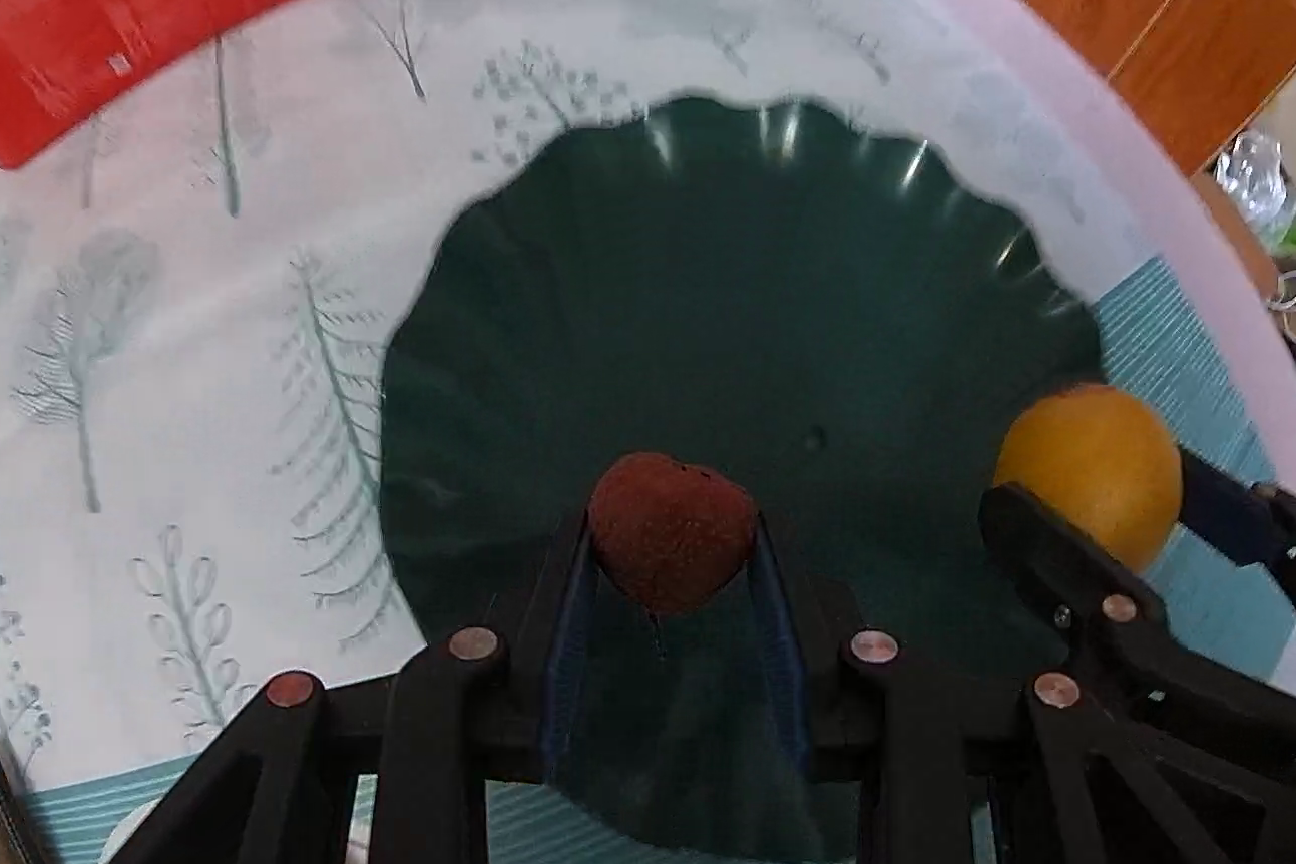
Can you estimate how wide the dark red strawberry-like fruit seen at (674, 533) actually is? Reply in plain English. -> About 31 mm across.
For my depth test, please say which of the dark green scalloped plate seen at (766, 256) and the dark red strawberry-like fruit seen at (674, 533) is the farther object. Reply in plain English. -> I'd go with the dark green scalloped plate.
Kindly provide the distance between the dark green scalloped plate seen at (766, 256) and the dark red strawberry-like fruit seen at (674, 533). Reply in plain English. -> roughly 120 mm
